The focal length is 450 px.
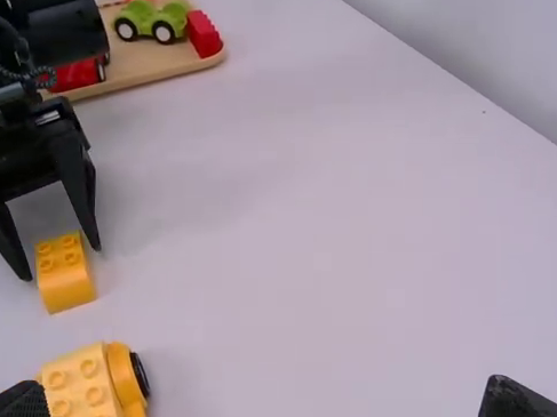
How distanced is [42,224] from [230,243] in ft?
0.498

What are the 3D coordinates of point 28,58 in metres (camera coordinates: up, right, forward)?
(0.096, -0.160, 0.285)

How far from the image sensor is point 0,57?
259mm

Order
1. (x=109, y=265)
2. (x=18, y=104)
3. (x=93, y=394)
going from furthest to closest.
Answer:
(x=109, y=265)
(x=18, y=104)
(x=93, y=394)

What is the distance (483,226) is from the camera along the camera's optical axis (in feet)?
1.121

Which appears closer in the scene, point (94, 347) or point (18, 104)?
point (94, 347)

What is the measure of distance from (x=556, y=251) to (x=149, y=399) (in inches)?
11.57

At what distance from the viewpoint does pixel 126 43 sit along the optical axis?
21.68 inches

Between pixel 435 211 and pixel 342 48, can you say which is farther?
pixel 342 48

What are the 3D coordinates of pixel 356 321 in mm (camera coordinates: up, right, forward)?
(-72, 49, 284)

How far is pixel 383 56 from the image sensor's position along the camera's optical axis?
0.530m

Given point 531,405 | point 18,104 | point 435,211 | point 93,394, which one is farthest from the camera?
point 435,211

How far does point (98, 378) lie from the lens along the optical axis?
217 millimetres

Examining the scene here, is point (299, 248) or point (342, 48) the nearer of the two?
point (299, 248)

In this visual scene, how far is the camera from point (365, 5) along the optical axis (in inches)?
25.18

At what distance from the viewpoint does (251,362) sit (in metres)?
0.264

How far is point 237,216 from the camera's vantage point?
35.0 centimetres

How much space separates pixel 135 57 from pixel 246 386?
0.419 m

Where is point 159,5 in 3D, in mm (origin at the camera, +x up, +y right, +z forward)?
(279, -164, 626)

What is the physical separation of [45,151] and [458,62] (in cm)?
44.1

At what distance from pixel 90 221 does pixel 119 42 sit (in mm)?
333

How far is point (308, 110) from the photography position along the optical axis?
45.2 centimetres

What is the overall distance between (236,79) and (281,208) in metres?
0.204
